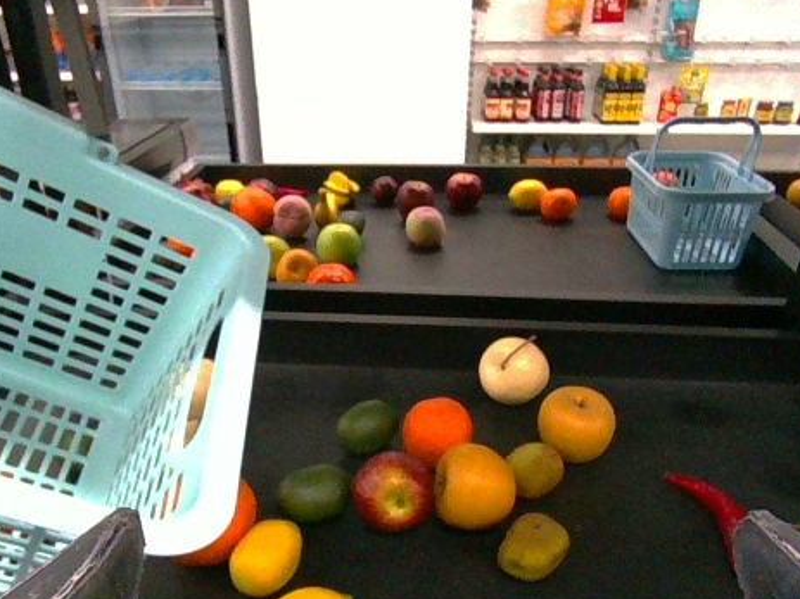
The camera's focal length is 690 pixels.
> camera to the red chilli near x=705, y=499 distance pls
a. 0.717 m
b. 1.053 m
a.
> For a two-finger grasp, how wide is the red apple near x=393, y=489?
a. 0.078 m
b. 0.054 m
a.
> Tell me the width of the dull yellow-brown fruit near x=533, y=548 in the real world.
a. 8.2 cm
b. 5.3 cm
b.
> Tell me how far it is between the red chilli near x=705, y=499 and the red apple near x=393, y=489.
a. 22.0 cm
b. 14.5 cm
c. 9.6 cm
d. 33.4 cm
d.
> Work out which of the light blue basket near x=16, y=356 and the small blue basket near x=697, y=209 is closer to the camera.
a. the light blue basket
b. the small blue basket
a.
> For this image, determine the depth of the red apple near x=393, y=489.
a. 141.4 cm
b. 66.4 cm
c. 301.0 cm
b.
